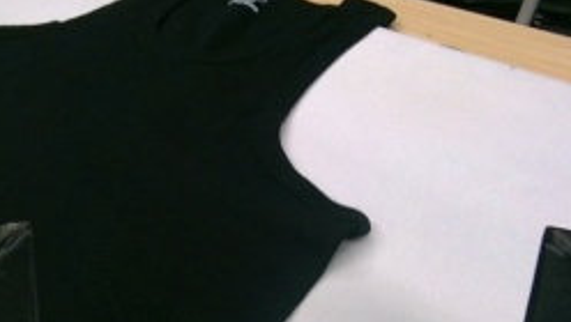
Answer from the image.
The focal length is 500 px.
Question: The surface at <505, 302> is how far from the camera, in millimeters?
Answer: 230 millimeters

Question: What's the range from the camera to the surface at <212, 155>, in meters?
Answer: 0.291 meters

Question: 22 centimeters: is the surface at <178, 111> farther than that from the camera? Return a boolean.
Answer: True

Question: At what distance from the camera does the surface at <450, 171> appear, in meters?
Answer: 0.290 meters

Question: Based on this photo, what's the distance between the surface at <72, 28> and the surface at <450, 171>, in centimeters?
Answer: 30.9 centimeters

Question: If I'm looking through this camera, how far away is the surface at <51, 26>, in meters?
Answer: 0.402 meters

